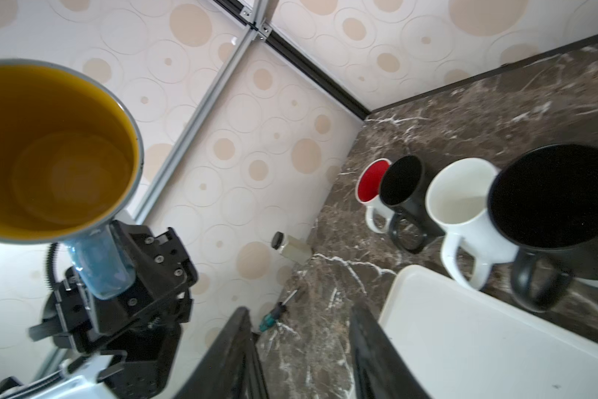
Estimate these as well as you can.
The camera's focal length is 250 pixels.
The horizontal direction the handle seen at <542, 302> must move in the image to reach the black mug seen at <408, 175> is left.
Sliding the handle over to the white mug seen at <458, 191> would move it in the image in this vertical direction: up.
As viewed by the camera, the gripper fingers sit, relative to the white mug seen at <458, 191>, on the left.
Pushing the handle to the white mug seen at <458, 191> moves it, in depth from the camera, farther
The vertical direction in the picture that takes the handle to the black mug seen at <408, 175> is up.
